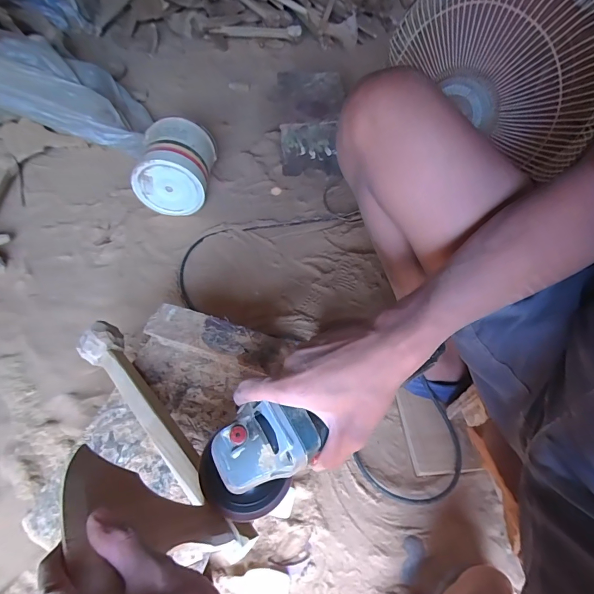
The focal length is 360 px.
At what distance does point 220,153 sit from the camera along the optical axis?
112.6 centimetres

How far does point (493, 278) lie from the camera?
29.5 cm

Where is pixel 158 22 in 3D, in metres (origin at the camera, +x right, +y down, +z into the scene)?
(-0.531, -1.049, 1.360)

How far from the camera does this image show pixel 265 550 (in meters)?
0.497

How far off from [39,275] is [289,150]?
0.700m

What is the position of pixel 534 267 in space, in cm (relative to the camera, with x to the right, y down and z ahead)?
(19.9, -2.4, 29.8)

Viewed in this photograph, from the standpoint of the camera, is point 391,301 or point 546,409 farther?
point 391,301

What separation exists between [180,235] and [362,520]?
0.720 m

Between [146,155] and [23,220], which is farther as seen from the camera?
[23,220]

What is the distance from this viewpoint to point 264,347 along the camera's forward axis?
1.708ft

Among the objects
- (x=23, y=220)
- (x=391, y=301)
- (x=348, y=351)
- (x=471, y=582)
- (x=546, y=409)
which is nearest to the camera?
(x=348, y=351)

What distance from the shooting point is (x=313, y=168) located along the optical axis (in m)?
1.089

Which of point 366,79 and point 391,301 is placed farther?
point 391,301

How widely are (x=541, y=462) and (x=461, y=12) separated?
1.845 feet

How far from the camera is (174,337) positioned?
0.530 metres

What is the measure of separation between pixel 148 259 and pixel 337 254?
45.5cm

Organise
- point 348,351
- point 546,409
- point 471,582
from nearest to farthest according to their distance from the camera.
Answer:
point 348,351, point 546,409, point 471,582

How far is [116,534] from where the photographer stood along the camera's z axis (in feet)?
0.772

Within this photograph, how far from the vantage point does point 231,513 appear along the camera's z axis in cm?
34.4

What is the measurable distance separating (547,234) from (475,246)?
54 millimetres

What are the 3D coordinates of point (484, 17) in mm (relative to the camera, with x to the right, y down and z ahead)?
(247, -367, 468)

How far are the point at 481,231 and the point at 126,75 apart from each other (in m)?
1.371

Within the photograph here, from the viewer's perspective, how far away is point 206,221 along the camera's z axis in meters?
0.924
